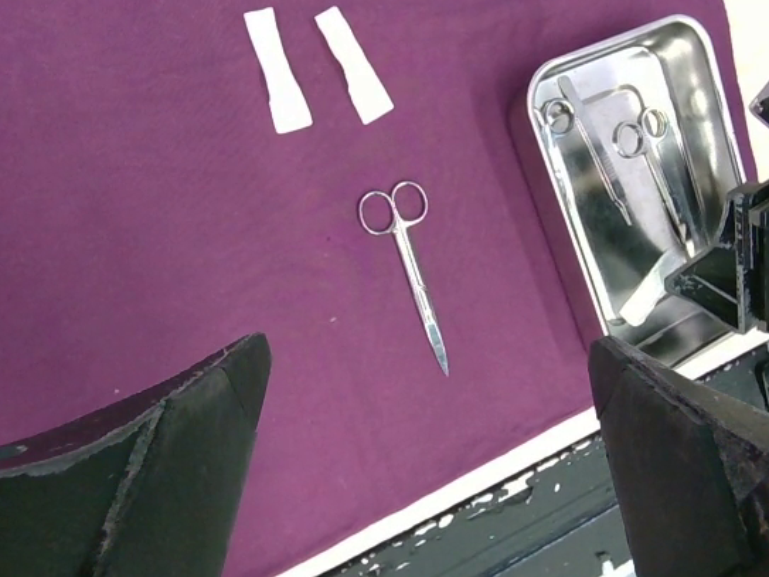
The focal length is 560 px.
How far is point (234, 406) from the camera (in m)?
0.12
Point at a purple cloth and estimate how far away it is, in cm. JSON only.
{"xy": [146, 226], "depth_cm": 32.6}
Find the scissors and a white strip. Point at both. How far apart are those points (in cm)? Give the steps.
Scissors: pixel (398, 226), depth ~ 37.6 cm
White strip: pixel (370, 98), depth ~ 36.2 cm
Difference in the image plane ~ 8.4 cm
Depth difference = 37.6 - 36.2 = 1.4 cm
Straight-line distance = sqrt(difference in the image plane**2 + depth difference**2) = sqrt(8.4**2 + 1.4**2) = 8.5 cm
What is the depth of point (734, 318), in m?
0.38
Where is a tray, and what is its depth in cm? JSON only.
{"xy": [622, 129], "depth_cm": 42.8}
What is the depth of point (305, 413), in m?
0.37
